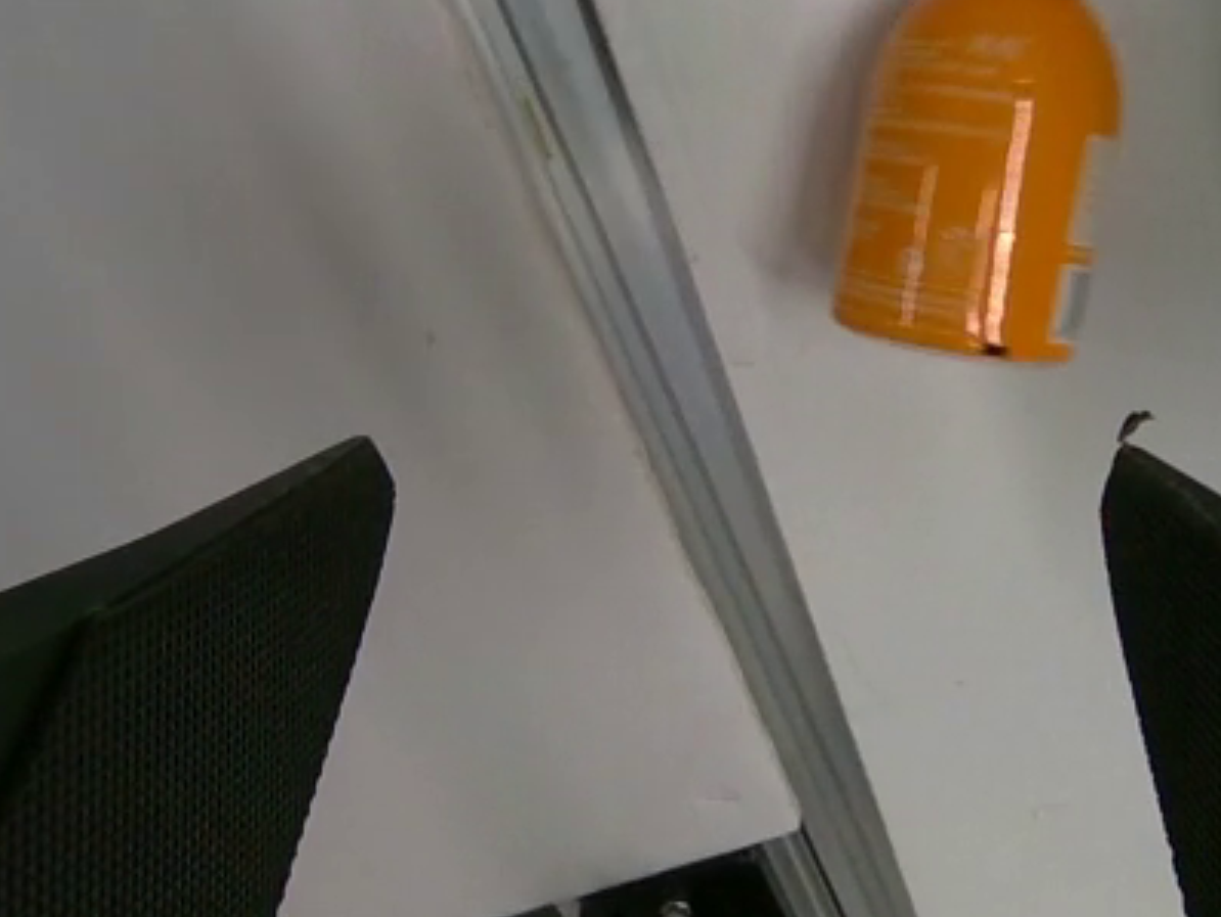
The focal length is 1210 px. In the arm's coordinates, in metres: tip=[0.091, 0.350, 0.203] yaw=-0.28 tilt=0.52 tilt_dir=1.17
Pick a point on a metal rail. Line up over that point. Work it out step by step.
Metal rail: pixel (578, 191)
Going straight down, the gripper lands at: (722, 137)
Offset right in the picture ≈ -0.040 m
Offset up in the picture ≈ -0.014 m
Picture right, in the arm's axes = (cos(yaw), sin(yaw)) = (cos(-0.28), sin(-0.28)) = (0.961, -0.276)
Picture up, in the arm's axes = (-sin(yaw), cos(yaw)) = (0.276, 0.961)
Move = offset right · picture right + offset up · picture up = -0.040 · (0.961, -0.276) + (-0.014) · (0.276, 0.961) = (-0.042, -0.002) m
Target = tip + move = (0.091, 0.350) + (-0.042, -0.002) = (0.049, 0.348) m
Distance to move = √((-0.042)² + (-0.002)²) = 0.042 m
Lined up before moving (within 0.02 m)? 0.042 ≥ 0.02, so no
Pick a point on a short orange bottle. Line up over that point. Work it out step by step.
Short orange bottle: pixel (986, 161)
Going straight down, the gripper lands at: (722, 137)
Offset right in the picture ≈ 0.059 m
Offset up in the picture ≈ 0.008 m
Picture right, in the arm's axes = (cos(yaw), sin(yaw)) = (cos(-0.28), sin(-0.28)) = (0.961, -0.276)
Picture up, in the arm's axes = (-sin(yaw), cos(yaw)) = (0.276, 0.961)
Move = offset right · picture right + offset up · picture up = 0.059 · (0.961, -0.276) + 0.008 · (0.276, 0.961) = (0.059, -0.009) m
Target = tip + move = (0.091, 0.350) + (0.059, -0.009) = (0.150, 0.341) m
Distance to move = √(0.059² + (-0.009)²) = 0.060 m
Lined up before moving (within 0.02 m)? 0.060 ≥ 0.02, so no
